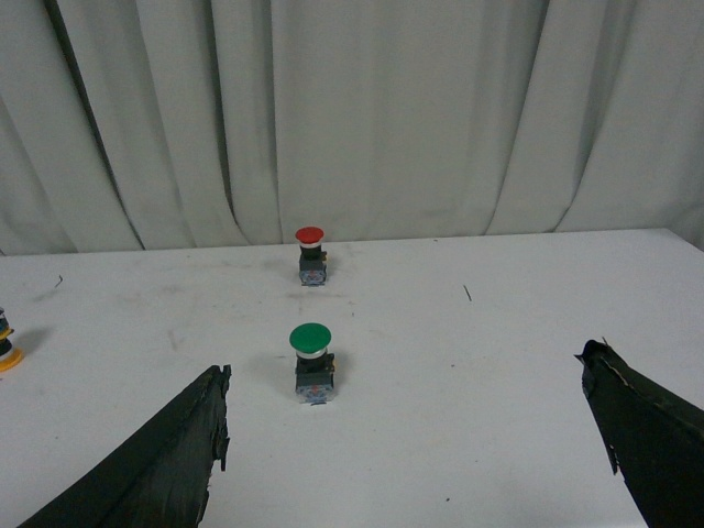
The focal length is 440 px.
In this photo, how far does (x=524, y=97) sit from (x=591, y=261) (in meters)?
0.26

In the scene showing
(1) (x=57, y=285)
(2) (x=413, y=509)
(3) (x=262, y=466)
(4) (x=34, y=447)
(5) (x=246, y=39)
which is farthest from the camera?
(1) (x=57, y=285)

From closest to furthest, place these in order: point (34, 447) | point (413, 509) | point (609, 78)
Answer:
1. point (413, 509)
2. point (34, 447)
3. point (609, 78)

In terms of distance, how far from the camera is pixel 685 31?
540 millimetres

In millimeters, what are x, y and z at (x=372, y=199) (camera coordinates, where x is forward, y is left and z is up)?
(672, -29, 107)

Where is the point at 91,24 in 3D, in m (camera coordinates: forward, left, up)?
(0.518, 0.312, 0.293)

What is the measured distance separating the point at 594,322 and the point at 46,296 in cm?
73.1

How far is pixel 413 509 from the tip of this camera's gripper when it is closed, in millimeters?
295

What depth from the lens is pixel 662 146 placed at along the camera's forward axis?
2.066 feet

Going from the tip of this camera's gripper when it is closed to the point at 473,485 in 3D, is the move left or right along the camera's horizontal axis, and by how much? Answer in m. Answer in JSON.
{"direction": "right", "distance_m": 0.091}

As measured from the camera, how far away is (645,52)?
1.801 ft

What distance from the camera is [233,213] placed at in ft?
2.24

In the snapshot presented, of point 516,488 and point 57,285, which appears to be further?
point 57,285

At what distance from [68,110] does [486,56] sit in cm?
55.5

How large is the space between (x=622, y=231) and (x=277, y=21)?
62.8cm

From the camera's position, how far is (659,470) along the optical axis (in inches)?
3.11

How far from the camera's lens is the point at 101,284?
0.64m

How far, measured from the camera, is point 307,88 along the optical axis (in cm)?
56.6

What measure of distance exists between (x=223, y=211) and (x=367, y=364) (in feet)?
1.14

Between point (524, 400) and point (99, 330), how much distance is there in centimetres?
50.2

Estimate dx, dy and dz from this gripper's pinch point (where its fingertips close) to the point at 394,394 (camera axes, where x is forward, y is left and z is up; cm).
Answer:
(34.1, -3.4, -10.4)

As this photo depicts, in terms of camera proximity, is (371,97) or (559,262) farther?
(559,262)

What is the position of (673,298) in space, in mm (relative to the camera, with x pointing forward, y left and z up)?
(568, -420, -38)

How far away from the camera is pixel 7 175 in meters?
0.63

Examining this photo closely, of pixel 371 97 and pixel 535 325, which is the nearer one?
pixel 535 325

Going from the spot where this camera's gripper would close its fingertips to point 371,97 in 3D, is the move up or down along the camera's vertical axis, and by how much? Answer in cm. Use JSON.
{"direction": "up", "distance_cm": 25.1}

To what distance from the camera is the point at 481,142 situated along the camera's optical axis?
2.047 ft
